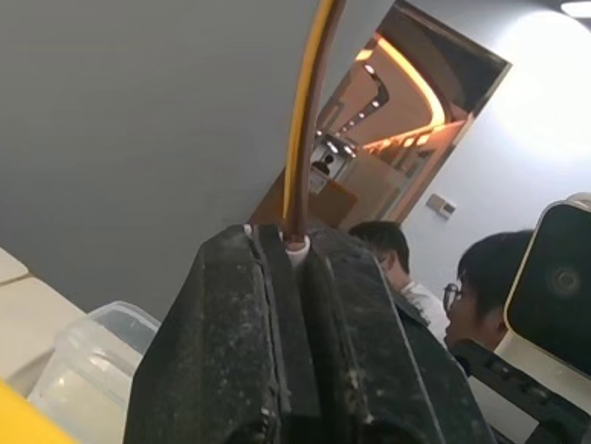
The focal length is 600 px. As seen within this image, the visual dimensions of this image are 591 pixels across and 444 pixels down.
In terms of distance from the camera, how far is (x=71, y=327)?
1.294 feet

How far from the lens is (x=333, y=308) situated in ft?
0.229

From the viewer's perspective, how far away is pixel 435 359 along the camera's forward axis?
0.068 m

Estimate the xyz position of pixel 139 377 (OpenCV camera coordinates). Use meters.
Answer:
(-0.018, 0.017, 0.066)

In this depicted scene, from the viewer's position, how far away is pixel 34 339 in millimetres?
461

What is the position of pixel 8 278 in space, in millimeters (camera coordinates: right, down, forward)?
(-269, 54, 537)

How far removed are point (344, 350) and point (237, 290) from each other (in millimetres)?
14

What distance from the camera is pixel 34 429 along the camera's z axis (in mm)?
347

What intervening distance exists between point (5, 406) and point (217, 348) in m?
0.344

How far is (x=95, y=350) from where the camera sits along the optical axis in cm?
40.3

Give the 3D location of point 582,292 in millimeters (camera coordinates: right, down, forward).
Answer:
(75, 18, 169)

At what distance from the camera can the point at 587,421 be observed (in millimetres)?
152

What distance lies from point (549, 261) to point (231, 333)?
13.4 centimetres

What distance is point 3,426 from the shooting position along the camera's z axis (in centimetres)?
33.2

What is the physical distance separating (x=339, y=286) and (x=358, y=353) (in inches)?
0.42

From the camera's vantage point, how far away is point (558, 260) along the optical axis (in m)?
0.173
